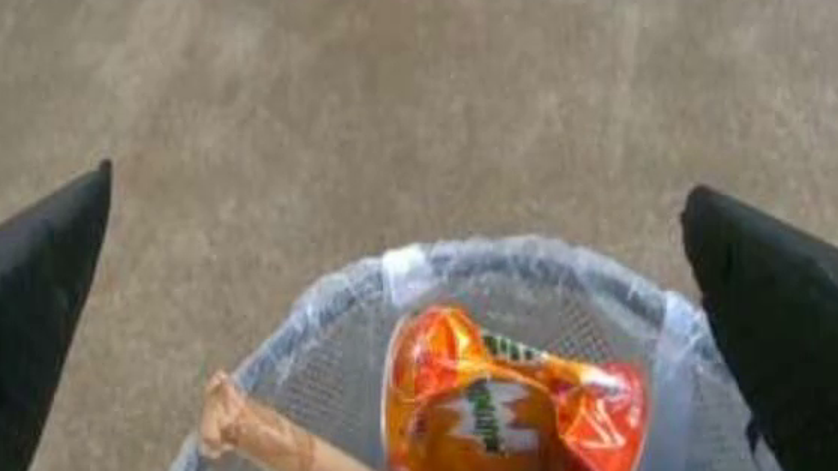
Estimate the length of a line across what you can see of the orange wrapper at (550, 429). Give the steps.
Physical span ≈ 9.2 cm
Edges: (385, 387), (641, 452)
Span in pixels = √((641 - 385)² + (452 - 387)²) = 264 px
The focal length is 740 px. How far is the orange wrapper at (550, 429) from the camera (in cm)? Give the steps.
Distance from the camera = focal length × physical span / span in pixels = 740 × 9.2 / 264 = 25.8 cm
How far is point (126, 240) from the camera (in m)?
0.758
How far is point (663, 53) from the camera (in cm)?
79.6
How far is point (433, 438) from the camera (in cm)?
28.0
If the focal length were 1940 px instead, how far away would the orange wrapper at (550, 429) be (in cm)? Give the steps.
Distance from the camera = focal length × physical span / span in pixels = 1940 × 9.2 / 264 = 67.6 cm
